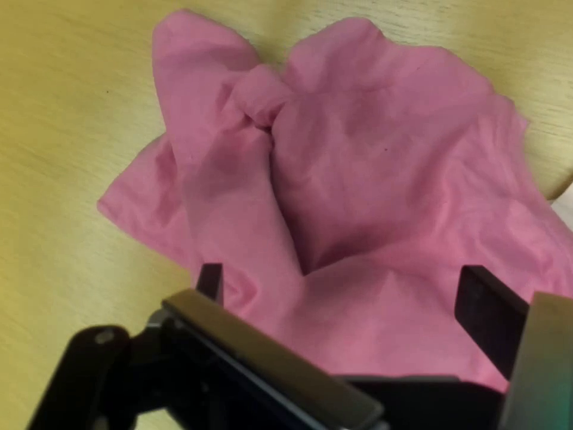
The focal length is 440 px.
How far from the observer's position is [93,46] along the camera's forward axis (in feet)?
1.15

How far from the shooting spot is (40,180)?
35.5 centimetres

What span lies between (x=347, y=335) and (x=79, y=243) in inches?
9.35

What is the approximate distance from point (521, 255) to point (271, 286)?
0.12 meters

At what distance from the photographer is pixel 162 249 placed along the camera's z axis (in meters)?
0.31

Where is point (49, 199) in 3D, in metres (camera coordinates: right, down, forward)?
(-0.197, -0.013, 0.352)

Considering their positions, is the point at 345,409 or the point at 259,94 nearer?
the point at 345,409

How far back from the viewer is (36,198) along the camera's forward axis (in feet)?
1.17

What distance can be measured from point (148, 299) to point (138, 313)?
0.045 feet

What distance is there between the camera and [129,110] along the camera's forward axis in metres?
0.34

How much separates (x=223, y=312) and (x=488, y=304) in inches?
3.50

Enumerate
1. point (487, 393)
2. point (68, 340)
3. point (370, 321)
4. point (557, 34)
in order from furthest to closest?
1. point (68, 340)
2. point (557, 34)
3. point (370, 321)
4. point (487, 393)

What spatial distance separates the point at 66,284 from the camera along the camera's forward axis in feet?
1.12

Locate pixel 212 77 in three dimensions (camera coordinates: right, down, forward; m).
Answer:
(-0.047, -0.086, 0.273)

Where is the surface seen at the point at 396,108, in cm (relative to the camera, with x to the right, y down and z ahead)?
(6.5, -6.4, 26.7)

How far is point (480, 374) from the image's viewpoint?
0.22 metres

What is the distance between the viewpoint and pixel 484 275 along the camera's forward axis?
0.499 feet

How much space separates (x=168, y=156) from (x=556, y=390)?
10.53 inches

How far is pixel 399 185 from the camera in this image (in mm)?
246

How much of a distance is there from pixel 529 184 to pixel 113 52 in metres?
0.31

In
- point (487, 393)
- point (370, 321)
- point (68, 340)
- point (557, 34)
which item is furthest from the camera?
point (68, 340)
